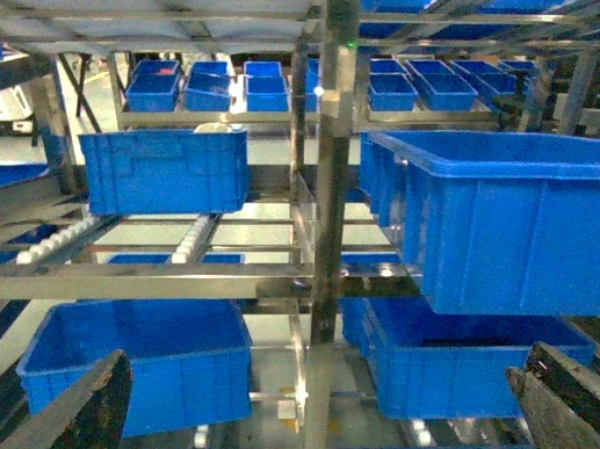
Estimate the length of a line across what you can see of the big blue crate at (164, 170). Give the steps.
True size ≈ 16.5 cm
Endpoints: (164, 130), (165, 212)
Apparent size = √((165 − 164)² + (212 − 130)²) = 82 px
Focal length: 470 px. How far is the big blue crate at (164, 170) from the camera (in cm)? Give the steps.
Depth = focal length × true size / apparent size = 470 × 16.5 / 82 = 94.6 cm
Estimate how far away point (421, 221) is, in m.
0.56
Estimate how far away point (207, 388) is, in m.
0.92
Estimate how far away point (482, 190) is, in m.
0.48
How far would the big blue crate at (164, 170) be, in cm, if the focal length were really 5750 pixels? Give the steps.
Depth = focal length × true size / apparent size = 5750 × 16.5 / 82 = 1157.0 cm
